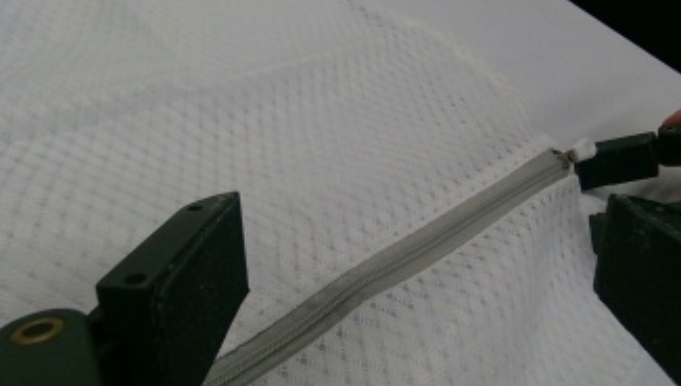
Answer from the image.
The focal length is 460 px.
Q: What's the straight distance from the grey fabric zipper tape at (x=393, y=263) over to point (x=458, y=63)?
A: 16.9 centimetres
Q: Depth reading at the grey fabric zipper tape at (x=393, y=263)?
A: 17.0 centimetres
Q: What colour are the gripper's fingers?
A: Dark green or black
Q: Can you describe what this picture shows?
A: A white mesh fabric item with a grey zipper lies on a pale surface, with dark gripper parts around it.
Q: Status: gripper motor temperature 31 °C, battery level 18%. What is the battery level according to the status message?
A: The battery level is 18%.
